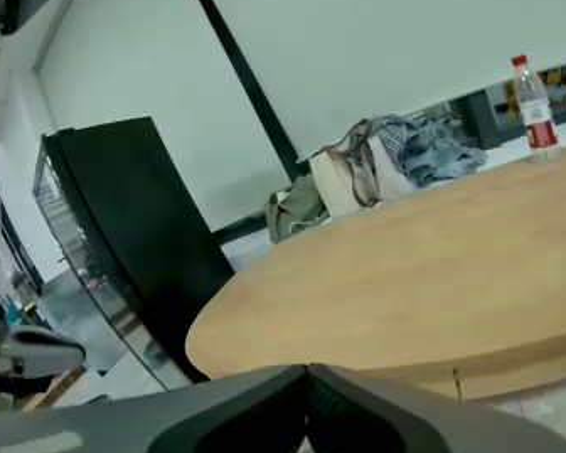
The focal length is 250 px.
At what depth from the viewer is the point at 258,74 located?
1.05m

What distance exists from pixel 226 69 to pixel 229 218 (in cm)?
74.3

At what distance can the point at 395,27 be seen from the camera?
0.74m

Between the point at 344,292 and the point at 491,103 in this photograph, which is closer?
the point at 344,292

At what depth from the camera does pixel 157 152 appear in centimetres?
83.5

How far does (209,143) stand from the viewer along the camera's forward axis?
1.23m

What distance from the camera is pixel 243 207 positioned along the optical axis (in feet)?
4.35

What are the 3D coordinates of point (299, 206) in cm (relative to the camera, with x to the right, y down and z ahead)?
(6.1, -7.8, 96.9)

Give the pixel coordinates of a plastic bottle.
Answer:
[534,108]

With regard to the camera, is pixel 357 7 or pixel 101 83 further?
pixel 101 83

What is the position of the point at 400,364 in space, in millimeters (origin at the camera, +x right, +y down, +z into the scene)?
(107, 129, 203)

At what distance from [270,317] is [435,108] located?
3.178 ft

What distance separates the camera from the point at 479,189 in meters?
0.42

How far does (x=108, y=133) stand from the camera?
69.9 centimetres

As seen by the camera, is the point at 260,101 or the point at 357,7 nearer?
the point at 357,7

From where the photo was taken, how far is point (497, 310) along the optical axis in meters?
0.19

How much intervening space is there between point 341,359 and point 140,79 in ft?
5.32

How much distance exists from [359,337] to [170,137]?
1409mm
